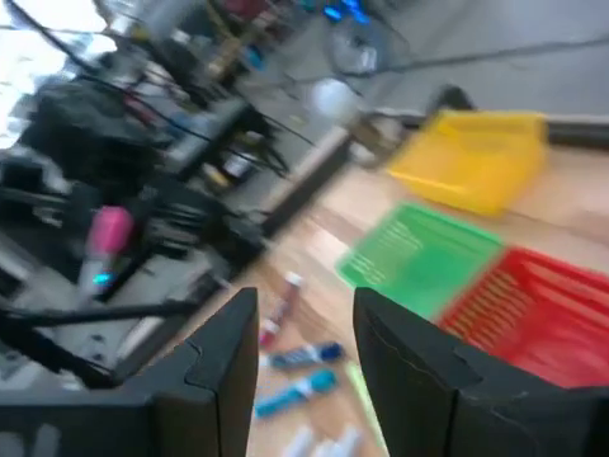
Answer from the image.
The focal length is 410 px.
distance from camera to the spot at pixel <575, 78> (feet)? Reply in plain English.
6.4 feet from the camera.
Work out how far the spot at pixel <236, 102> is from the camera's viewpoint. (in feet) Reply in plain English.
Depth: 4.1 feet.
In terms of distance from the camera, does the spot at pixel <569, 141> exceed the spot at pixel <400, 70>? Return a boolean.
false
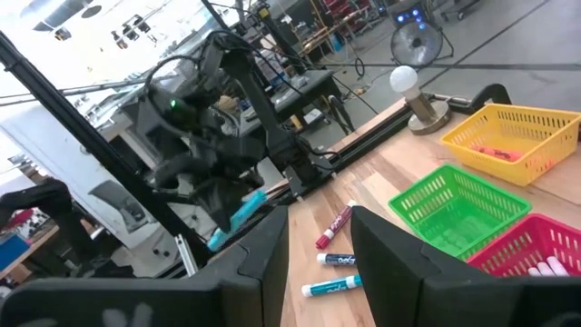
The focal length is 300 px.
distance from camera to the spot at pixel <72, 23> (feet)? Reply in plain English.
11.2 feet from the camera.
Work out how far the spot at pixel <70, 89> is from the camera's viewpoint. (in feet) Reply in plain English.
Depth: 11.6 feet.
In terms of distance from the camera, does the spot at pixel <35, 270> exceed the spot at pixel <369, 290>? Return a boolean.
true
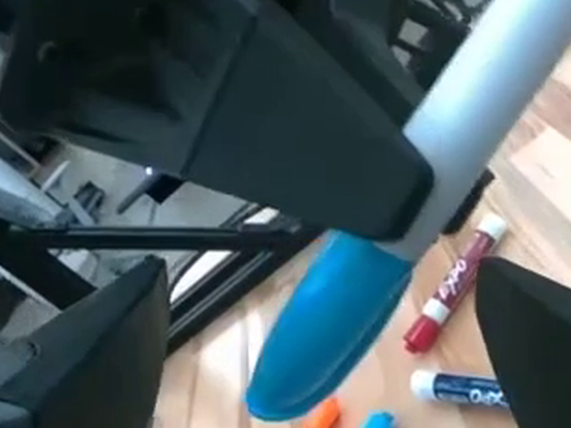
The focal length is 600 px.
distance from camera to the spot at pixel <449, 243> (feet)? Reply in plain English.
1.7 feet from the camera.
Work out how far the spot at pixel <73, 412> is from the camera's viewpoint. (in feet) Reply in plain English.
Depth: 0.2 feet.
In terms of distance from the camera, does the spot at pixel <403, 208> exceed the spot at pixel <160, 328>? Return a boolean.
false
